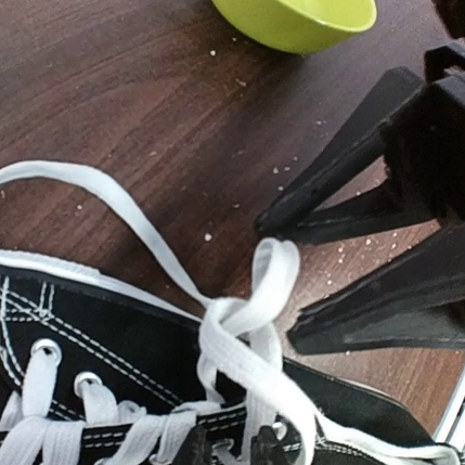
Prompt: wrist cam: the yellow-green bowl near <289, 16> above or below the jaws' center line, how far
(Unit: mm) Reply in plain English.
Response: 130 millimeters up.

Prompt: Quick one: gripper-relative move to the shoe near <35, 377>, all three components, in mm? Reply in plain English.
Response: 57 millimeters left, 16 millimeters up and 4 millimeters forward in the gripper frame.

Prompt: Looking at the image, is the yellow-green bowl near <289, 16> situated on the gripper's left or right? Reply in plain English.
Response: Right, as far as I can tell.

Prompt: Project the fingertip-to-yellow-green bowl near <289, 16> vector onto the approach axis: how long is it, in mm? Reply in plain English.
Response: 126 millimeters.

